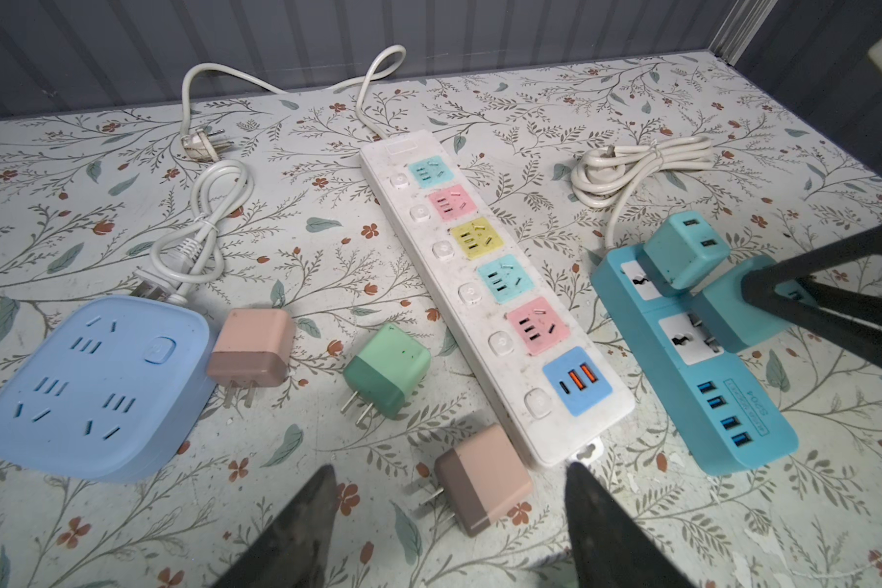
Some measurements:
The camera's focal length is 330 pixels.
Does a tool sliding straight from the white power strip to the teal socket block near [386, 370] move toward the image's left edge?
Options: yes | no
Answer:
yes
If we want the teal socket block near [386, 370] and the white power strip less likely to touch, which way should the teal socket block near [386, 370] be nudged sideways in the picture, left or right?
Options: right | left
Answer:
left
